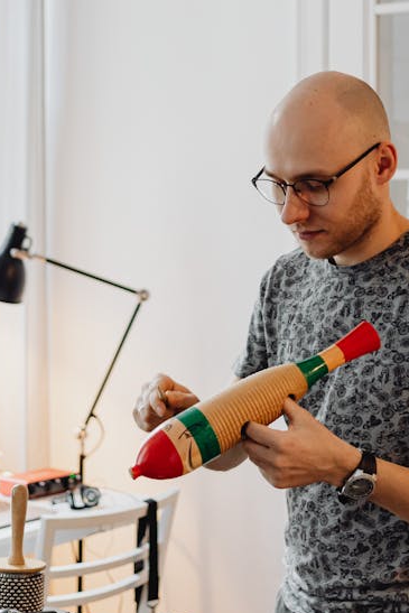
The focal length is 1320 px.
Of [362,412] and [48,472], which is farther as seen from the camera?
[48,472]

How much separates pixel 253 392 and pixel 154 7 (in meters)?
2.30

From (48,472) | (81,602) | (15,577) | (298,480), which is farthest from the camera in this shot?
(48,472)

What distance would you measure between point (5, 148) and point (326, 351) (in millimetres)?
2297

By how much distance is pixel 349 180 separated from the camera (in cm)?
181

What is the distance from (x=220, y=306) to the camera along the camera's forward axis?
3.63 metres

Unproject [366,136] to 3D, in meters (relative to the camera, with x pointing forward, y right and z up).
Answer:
(1.83, 0.23, 0.24)

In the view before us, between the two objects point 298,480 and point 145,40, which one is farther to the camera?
point 145,40

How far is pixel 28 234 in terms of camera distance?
12.8ft

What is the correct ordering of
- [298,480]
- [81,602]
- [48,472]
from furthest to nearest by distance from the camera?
[48,472]
[81,602]
[298,480]

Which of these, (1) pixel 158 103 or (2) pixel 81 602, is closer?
(2) pixel 81 602

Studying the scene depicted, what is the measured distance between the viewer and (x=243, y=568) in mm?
3623

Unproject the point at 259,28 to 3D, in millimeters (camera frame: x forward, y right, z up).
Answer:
(3504, 148, 748)

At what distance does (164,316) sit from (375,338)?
2.08m

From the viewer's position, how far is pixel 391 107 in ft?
10.9

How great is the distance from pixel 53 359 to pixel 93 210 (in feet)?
1.55

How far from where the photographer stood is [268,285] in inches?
81.9

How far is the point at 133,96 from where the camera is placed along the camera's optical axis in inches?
150

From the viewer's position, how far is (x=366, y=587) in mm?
1820

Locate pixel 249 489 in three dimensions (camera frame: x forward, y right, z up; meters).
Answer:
(3.59, 0.12, -0.49)

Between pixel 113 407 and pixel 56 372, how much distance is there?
9.5 inches

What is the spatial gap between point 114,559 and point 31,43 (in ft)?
5.28

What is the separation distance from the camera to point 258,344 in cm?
212
